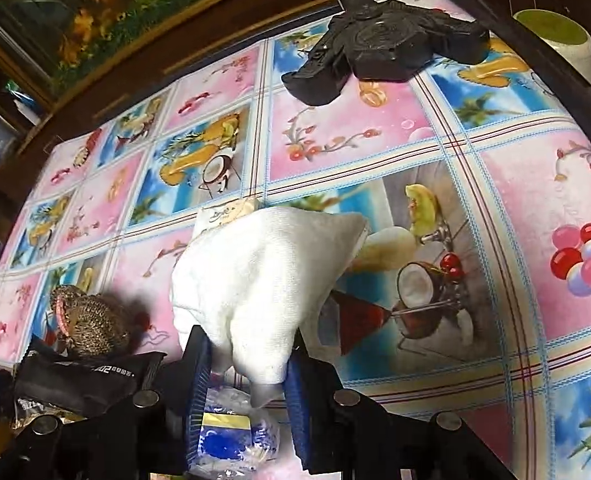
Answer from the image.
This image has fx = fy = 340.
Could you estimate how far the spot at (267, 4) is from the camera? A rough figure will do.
Along the camera's viewing axis, the spot at (267, 4) is 900 mm out.

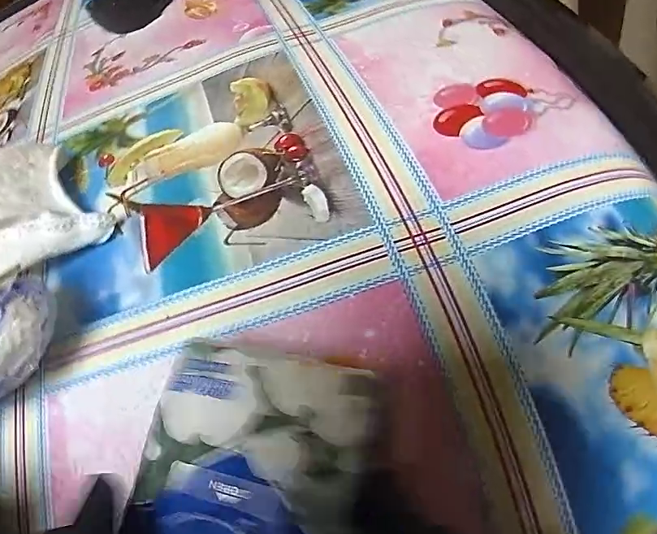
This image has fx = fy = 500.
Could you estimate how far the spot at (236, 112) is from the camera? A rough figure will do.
Along the camera's viewing axis, the spot at (236, 112) is 235 mm out.

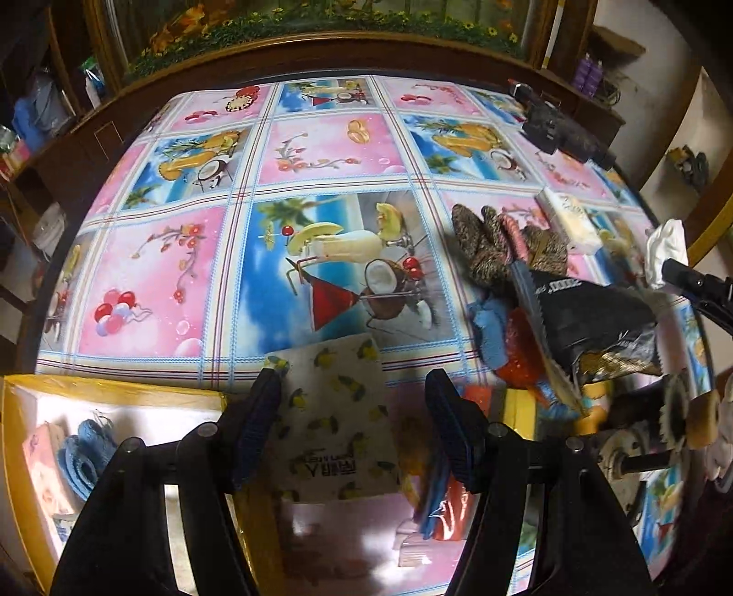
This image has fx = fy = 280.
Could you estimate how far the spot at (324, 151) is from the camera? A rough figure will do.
Along the camera's viewing axis, the spot at (324, 151) is 233 mm out.

